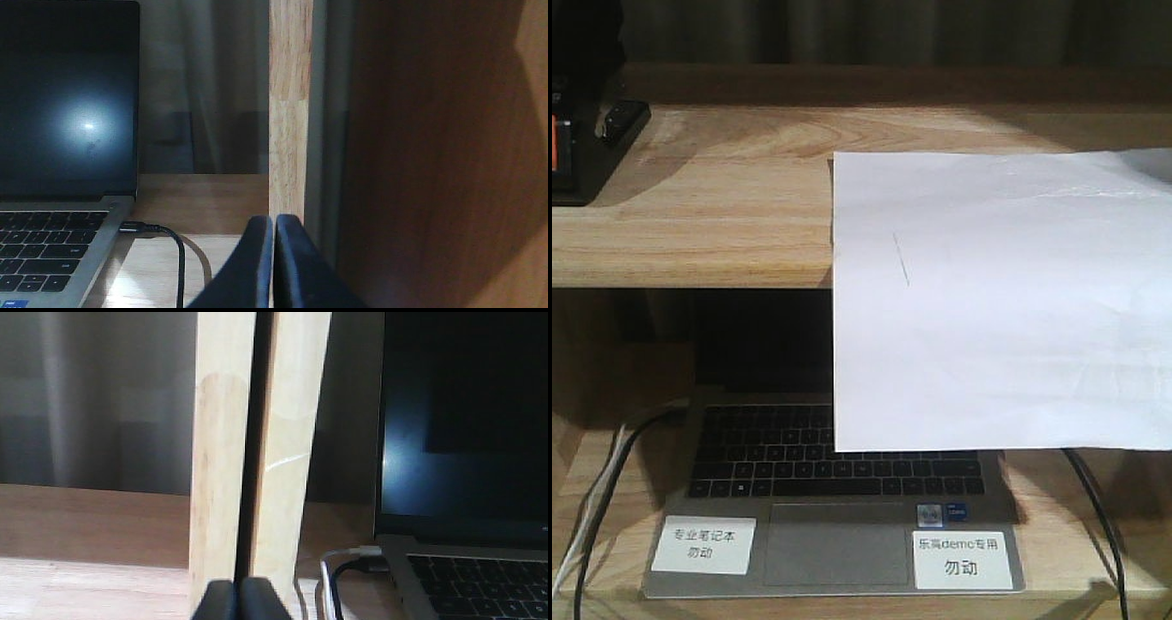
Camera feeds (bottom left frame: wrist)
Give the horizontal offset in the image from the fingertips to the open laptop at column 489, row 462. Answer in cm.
right 21.5cm

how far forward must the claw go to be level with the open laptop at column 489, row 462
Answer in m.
0.316m

